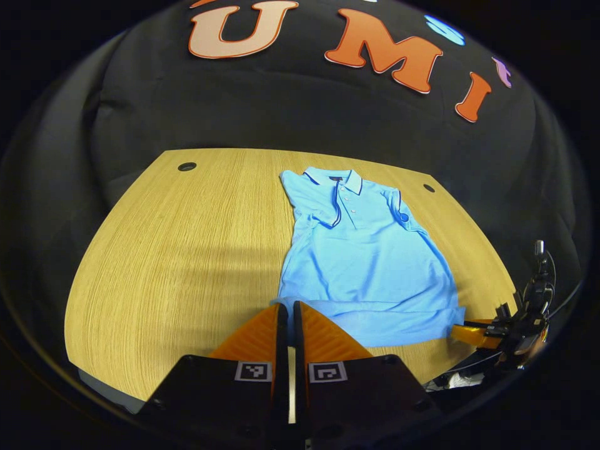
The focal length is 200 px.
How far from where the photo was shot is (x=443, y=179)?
2.496 feet

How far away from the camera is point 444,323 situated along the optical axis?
0.24 m

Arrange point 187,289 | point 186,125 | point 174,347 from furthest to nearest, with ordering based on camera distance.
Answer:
point 186,125, point 187,289, point 174,347

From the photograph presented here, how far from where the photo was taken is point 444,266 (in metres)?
0.34

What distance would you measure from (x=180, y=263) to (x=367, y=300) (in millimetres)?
315

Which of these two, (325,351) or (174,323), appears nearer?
(325,351)

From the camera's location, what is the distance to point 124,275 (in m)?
0.24

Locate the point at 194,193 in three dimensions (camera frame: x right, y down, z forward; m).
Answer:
(-0.252, -0.088, 0.428)

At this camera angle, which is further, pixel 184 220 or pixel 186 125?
pixel 186 125

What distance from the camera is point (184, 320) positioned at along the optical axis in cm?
21.8

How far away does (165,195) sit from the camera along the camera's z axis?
16.06 inches

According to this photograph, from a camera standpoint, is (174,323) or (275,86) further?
(275,86)

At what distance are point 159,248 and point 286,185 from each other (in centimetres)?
32.7

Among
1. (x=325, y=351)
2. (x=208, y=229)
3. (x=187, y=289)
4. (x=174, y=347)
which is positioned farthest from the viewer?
(x=208, y=229)

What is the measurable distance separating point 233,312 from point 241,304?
18mm

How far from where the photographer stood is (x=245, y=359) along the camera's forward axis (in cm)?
7.2

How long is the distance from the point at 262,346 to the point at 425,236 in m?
0.45

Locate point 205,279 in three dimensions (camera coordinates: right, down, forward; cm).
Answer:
(-14.6, 9.6, 27.7)

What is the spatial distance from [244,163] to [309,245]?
0.38 meters

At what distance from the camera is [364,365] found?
6.1 centimetres

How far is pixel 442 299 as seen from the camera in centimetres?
28.4

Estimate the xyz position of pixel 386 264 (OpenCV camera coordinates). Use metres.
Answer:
(0.162, 0.081, 0.341)

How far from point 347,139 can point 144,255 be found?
68.8 centimetres
